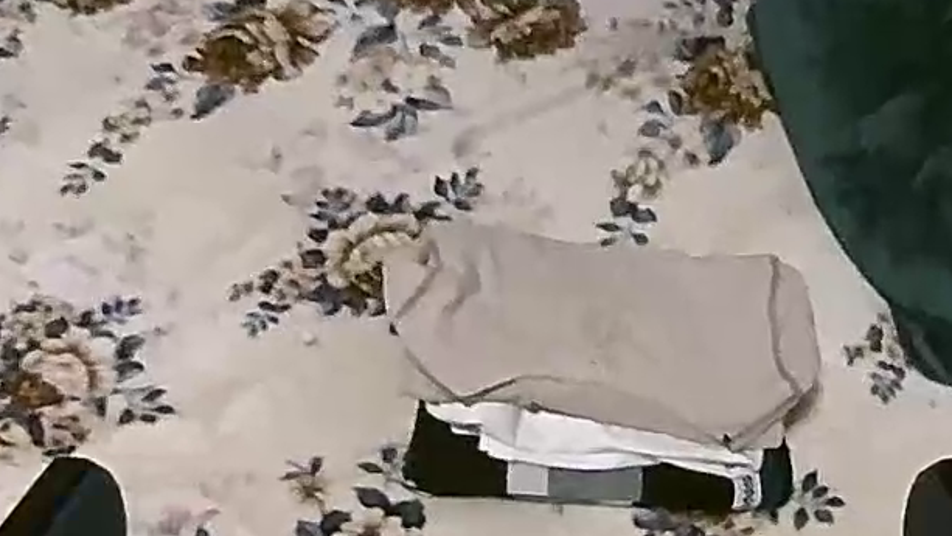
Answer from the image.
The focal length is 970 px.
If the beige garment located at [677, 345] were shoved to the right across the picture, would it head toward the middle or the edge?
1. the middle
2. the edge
2
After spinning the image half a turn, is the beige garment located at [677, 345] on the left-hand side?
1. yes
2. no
1
